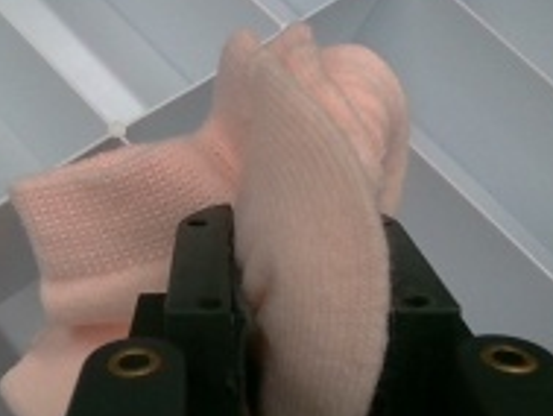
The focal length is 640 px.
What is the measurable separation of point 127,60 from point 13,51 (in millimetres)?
60

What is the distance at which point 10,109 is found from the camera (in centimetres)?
18.0

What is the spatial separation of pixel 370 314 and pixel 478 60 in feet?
0.497

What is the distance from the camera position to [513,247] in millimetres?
154

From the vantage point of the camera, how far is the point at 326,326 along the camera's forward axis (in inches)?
2.76

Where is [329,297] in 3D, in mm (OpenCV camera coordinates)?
(6, 10, 70)

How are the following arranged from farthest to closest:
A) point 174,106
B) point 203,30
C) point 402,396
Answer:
point 203,30 → point 174,106 → point 402,396

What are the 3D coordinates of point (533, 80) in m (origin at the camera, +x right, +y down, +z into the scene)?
(0.075, -0.037, 0.192)

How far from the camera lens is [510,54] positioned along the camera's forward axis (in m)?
0.192

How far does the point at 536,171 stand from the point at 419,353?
6.08 inches

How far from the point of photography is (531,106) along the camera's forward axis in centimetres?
19.6

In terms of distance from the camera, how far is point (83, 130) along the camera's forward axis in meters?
0.155

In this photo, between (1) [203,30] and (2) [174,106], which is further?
(1) [203,30]

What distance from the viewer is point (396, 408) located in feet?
0.233

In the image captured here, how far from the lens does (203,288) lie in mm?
71

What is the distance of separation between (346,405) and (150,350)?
0.073 ft

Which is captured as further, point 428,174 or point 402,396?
point 428,174

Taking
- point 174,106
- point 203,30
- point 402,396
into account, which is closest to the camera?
point 402,396

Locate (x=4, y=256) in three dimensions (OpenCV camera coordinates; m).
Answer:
(-0.063, 0.011, 0.142)

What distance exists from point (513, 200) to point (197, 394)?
0.174 metres

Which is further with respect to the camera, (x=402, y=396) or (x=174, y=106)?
(x=174, y=106)

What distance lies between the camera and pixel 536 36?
0.240 meters
